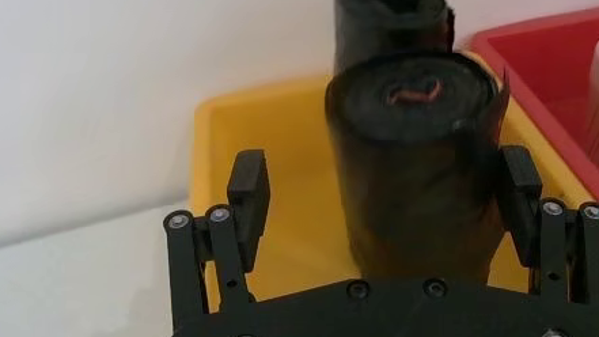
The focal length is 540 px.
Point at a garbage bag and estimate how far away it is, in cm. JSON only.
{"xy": [410, 147], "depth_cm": 13.4}
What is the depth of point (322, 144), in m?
0.346
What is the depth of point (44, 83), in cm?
27.5
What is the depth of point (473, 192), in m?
0.152
